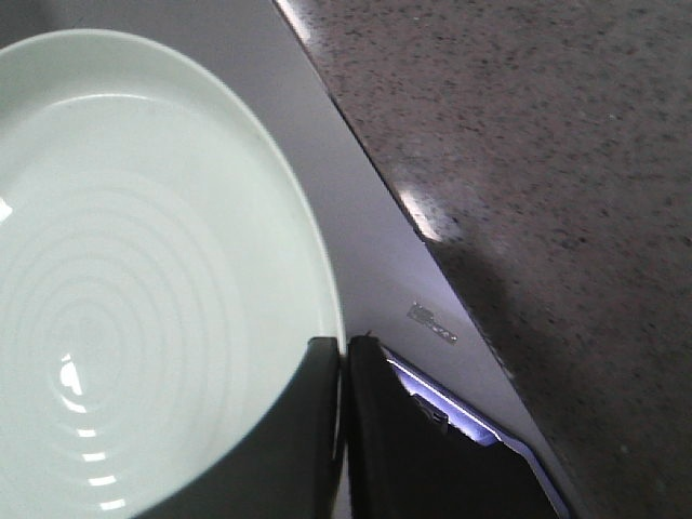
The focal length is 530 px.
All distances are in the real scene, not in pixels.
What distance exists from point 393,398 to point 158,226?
0.300 ft

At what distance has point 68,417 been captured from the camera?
0.154 meters

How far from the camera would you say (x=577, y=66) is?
0.888ft

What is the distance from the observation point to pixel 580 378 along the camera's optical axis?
24.1cm

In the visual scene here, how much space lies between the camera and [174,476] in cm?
14.3

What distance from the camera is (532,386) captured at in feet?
0.813

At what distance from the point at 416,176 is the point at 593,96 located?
0.308ft

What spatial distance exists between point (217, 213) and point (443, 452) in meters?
0.094

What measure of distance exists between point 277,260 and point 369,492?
0.269 ft

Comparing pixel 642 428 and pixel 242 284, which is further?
pixel 642 428

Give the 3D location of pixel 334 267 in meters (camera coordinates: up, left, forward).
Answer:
(-0.014, 0.007, 0.295)

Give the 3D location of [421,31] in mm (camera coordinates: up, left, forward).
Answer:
(121, -42, 308)

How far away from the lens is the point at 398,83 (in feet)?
1.005

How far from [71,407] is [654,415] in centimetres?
22.3

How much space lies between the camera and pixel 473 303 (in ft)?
0.871

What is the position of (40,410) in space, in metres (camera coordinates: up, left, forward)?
(-0.049, 0.090, 0.156)

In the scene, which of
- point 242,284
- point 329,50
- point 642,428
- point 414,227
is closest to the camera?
point 242,284

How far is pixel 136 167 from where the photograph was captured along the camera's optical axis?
153 millimetres

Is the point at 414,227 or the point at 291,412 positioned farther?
the point at 414,227

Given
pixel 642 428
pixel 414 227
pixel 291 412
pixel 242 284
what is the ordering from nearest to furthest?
1. pixel 291 412
2. pixel 242 284
3. pixel 642 428
4. pixel 414 227

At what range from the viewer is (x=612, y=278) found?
24.5cm

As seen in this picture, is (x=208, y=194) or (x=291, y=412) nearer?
(x=291, y=412)

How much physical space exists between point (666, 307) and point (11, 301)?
0.252 metres
